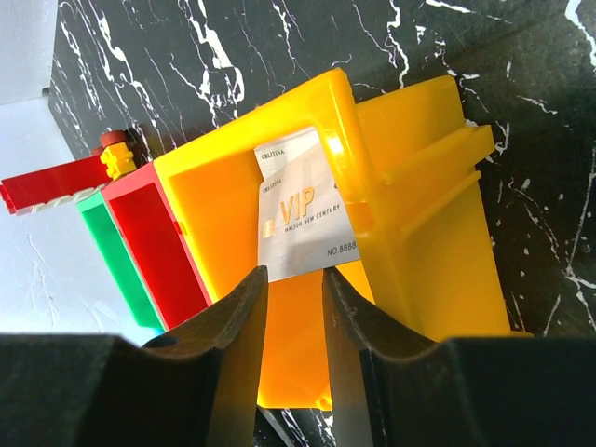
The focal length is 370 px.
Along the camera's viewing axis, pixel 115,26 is 32.2 cm out.
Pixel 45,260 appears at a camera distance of 63.5 cm.
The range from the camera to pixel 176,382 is 4.6 cm.
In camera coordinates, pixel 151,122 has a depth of 34.9 cm.
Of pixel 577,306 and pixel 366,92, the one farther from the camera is pixel 366,92.
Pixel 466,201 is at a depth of 13.4 cm.
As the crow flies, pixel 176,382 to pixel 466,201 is 12.1 cm.
